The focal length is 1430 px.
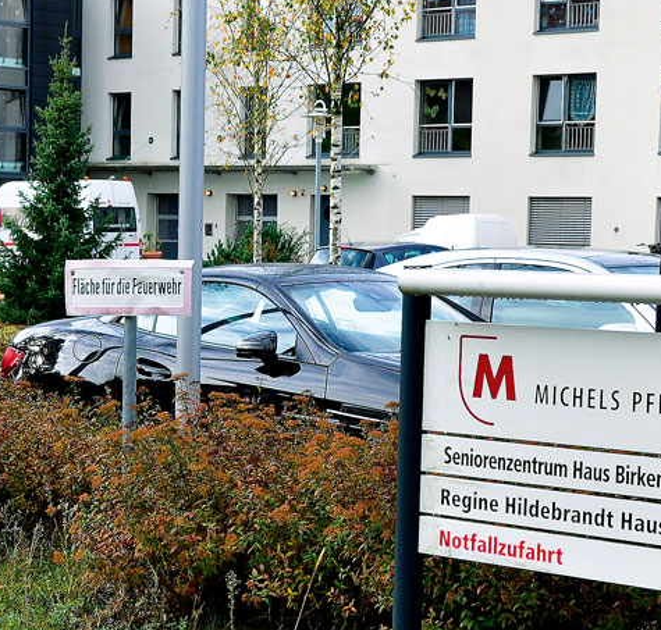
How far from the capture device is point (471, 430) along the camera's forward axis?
12.7ft

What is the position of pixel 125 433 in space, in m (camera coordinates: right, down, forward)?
(-0.83, 0.48, 5.88)

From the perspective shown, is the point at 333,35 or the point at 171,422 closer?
the point at 171,422

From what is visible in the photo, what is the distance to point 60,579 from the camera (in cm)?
609

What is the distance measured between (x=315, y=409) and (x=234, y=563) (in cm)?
107

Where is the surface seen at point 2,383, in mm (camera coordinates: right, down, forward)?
(-1990, 414, 8755)

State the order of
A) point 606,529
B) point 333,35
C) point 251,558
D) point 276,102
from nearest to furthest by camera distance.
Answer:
point 606,529, point 251,558, point 333,35, point 276,102

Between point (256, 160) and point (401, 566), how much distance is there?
27.9m

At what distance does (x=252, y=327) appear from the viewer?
8639 mm

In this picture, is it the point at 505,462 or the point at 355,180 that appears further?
the point at 355,180

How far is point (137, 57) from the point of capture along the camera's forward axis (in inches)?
1820

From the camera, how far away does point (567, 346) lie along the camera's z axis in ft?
12.1

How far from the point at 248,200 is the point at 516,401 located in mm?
40244

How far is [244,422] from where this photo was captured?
19.1 ft

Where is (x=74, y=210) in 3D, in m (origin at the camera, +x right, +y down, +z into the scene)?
(-3.60, -1.47, 20.30)

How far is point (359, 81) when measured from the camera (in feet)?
132

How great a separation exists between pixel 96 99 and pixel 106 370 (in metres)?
39.7

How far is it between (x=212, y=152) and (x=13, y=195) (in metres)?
7.31

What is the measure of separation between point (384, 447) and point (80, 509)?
63.8 inches

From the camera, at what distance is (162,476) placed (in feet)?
18.2

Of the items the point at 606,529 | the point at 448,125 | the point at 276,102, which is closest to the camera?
the point at 606,529

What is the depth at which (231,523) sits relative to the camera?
5207 millimetres

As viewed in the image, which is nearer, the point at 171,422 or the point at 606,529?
the point at 606,529
